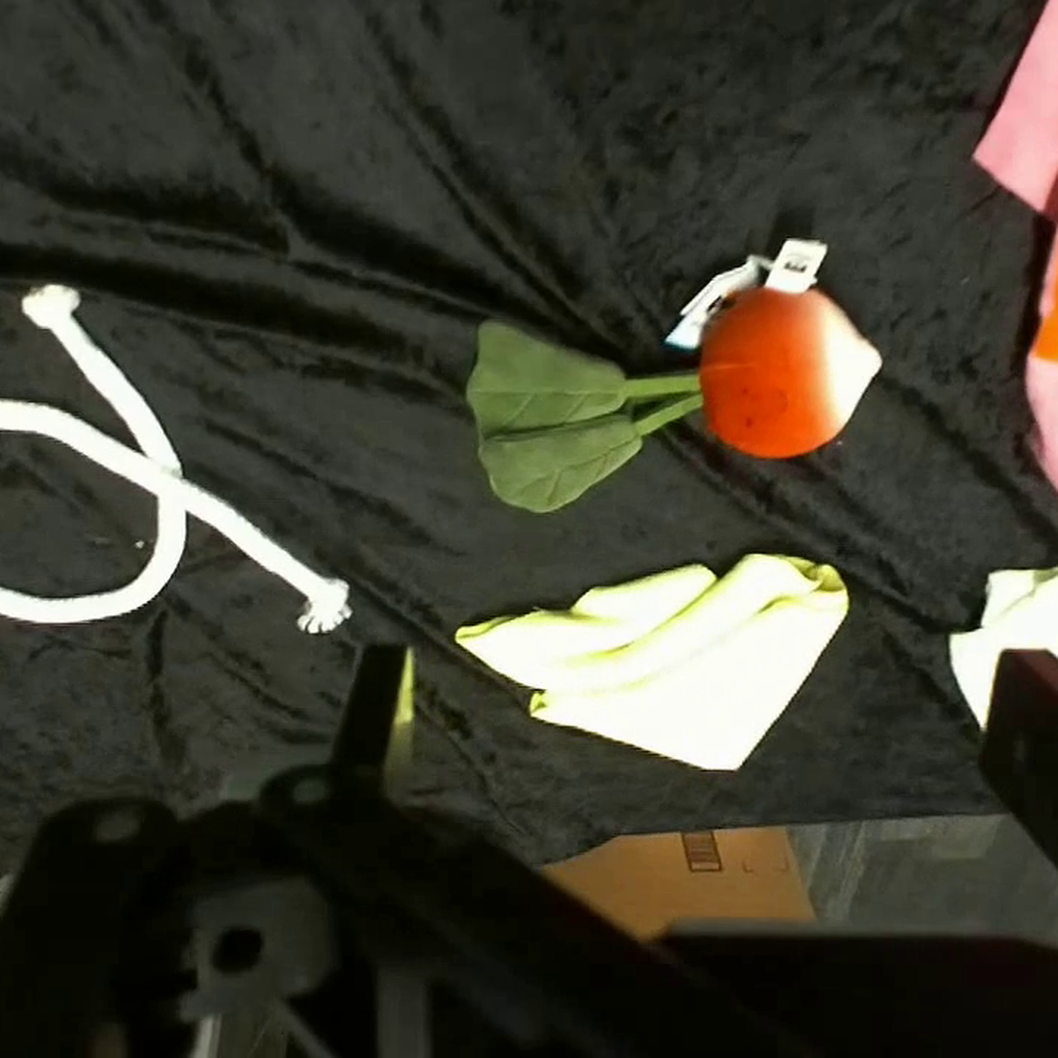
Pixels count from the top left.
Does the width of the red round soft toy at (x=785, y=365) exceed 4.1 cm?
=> yep
